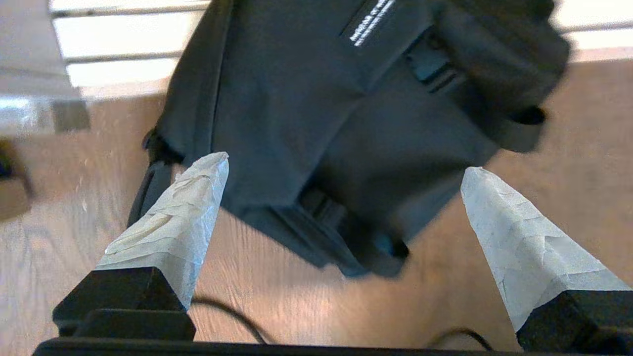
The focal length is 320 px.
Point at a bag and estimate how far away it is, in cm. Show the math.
Pixel: (357, 97)
Opposite edges: (146, 138), (537, 138)
Size in the image = 537 − 146 = 391 px
Real size ≈ 37.0 cm
Distance = focal length × real size ÷ size in the image = 320 × 37.0 ÷ 391 = 30.3 cm
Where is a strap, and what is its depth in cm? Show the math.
Pixel: (379, 250)
Opposite edges: (299, 202), (402, 265)
Size in the image = √((402 − 299)² + (265 − 202)²) = 121 px
Real size ≈ 12.3 cm
Distance = focal length × real size ÷ size in the image = 320 × 12.3 ÷ 121 = 32.5 cm
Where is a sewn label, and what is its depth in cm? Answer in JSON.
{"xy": [366, 22], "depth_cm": 26.4}
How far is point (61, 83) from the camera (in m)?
0.30
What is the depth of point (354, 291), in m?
0.47
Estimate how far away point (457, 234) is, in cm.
46.3
